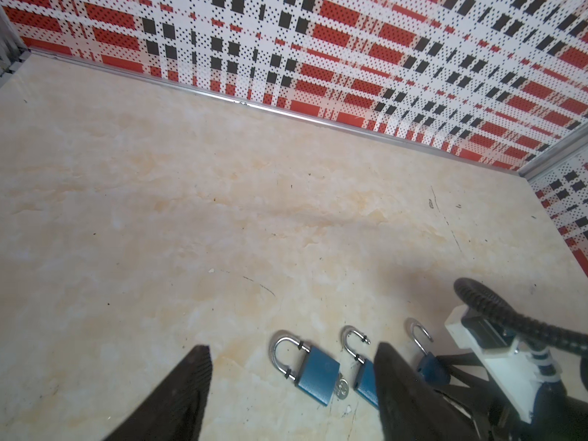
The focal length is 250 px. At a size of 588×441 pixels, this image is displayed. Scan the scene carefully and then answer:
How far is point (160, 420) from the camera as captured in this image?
0.061 meters

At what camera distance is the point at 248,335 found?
29.2 centimetres

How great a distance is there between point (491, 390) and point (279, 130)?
45.4cm

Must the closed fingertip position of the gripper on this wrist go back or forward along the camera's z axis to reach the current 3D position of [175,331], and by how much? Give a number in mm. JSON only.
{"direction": "forward", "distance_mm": 178}

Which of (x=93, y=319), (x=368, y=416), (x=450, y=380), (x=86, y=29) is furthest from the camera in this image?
(x=86, y=29)

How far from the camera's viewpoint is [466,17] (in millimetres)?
426

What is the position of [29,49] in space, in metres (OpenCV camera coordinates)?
(-0.456, -0.276, 0.421)

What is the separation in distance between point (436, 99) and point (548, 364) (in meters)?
0.516

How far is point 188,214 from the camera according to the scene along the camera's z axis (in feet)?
1.118

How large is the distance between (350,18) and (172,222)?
42.6cm

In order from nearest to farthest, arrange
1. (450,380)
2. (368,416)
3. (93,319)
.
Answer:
(93,319) < (368,416) < (450,380)

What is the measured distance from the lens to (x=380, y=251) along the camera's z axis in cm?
41.1

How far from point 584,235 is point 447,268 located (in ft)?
1.543

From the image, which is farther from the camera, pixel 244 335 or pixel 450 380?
pixel 450 380

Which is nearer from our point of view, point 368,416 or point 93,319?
point 93,319

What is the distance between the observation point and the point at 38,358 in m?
0.230

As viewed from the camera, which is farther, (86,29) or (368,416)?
(86,29)

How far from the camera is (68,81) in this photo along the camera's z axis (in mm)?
387

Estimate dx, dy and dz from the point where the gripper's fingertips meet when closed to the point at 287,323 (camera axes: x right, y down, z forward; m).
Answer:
(-0.007, 0.071, 0.217)

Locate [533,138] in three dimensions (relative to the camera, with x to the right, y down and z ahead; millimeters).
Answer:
(613, -197, 639)

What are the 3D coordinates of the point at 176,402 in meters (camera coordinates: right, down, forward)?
(-0.033, 0.047, 0.069)

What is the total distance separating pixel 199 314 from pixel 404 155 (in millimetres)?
514

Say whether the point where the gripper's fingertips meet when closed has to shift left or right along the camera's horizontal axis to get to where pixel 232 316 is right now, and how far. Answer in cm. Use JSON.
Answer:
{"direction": "left", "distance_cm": 7.2}

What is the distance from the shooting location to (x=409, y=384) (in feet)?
0.237

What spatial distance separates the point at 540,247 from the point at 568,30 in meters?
0.391

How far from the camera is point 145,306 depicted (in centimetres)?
27.5

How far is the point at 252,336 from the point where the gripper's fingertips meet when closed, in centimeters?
21.7
